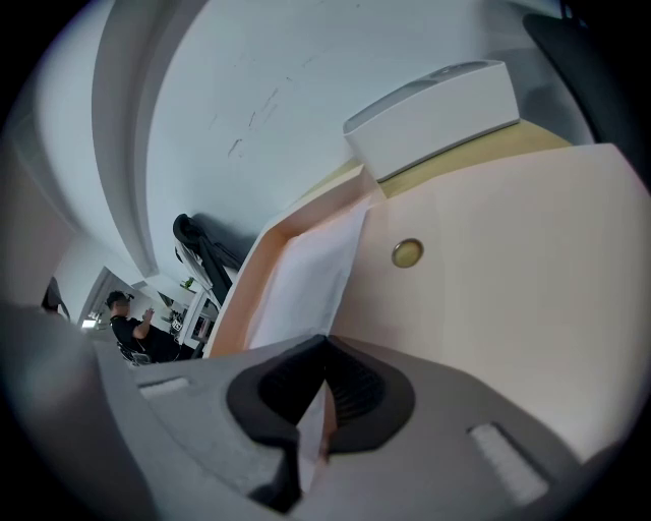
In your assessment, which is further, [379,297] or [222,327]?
[222,327]

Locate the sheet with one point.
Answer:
(306, 275)

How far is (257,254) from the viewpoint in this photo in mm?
244

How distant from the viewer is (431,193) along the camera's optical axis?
5.35 inches

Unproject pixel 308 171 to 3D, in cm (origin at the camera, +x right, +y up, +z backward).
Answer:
(-4.7, 26.2, -41.5)

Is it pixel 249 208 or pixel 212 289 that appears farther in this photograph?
pixel 212 289

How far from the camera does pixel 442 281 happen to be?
9.8 centimetres

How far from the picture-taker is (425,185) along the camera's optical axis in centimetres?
14.6

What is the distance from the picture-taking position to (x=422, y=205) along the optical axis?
0.140 m

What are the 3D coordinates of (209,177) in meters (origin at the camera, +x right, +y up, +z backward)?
(-0.424, 0.303, -0.444)

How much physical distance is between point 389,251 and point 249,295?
0.211 m

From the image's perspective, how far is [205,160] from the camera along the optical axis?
0.388 metres

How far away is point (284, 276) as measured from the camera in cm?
23.1

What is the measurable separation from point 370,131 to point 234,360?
0.258 m

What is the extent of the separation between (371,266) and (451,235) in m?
0.078

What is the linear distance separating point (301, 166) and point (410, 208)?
0.371 meters

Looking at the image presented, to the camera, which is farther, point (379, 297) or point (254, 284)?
point (254, 284)

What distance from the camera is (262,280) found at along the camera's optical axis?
24.7 cm
